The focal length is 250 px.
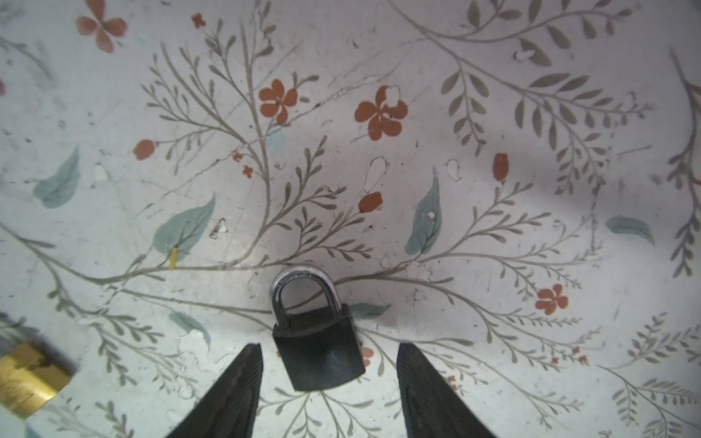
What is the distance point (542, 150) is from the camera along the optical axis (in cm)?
8.9

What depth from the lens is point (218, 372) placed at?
112mm

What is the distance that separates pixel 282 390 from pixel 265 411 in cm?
1.5

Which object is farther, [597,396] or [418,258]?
[597,396]

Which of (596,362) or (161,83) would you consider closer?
(161,83)

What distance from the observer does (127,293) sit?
0.10 metres

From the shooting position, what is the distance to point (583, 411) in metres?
0.12

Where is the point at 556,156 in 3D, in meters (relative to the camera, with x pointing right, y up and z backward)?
(0.083, 0.021, -0.090)

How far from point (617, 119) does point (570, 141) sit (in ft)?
0.05

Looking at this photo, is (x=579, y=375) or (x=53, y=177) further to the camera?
(x=579, y=375)

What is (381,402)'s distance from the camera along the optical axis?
0.12 meters

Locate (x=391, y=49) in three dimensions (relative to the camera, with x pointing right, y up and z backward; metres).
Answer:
(0.020, 0.051, -0.080)

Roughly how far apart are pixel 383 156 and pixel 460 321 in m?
0.08

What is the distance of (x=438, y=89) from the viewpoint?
0.08 m

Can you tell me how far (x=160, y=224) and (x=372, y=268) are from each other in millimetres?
84

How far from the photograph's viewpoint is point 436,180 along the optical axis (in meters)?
0.09

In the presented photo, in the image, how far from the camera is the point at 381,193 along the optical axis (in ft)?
0.30
